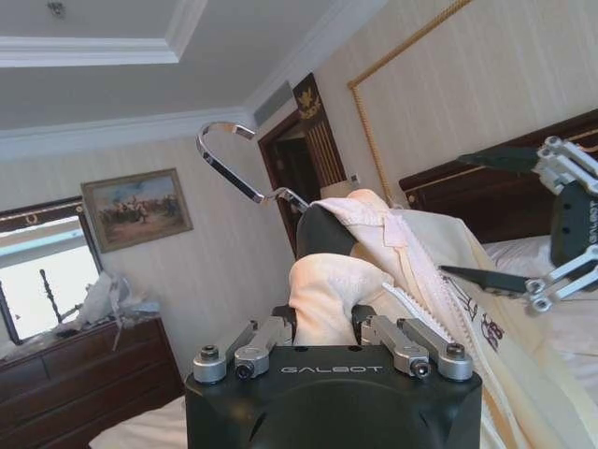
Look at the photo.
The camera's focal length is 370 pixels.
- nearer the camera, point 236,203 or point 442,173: point 442,173
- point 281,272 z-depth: 391 centimeters
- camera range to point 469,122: 209 centimeters
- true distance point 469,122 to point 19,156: 325 centimeters
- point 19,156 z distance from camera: 285 centimeters
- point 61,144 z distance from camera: 301 centimeters
